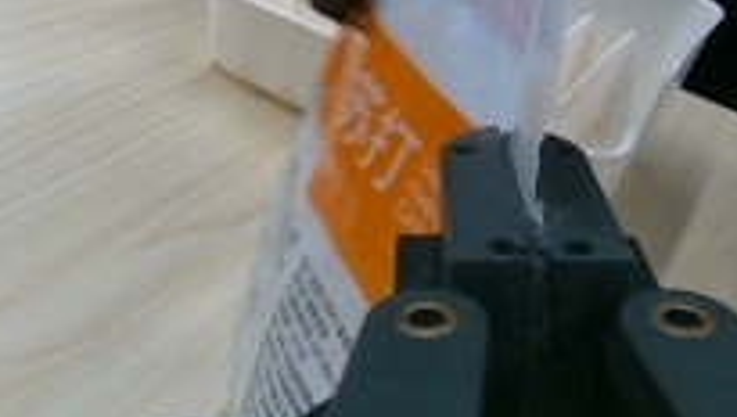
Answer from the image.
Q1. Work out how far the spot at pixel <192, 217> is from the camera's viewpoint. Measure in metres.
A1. 0.316 metres

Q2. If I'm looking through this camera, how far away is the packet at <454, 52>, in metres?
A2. 0.145 metres

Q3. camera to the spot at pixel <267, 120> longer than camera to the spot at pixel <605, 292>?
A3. yes

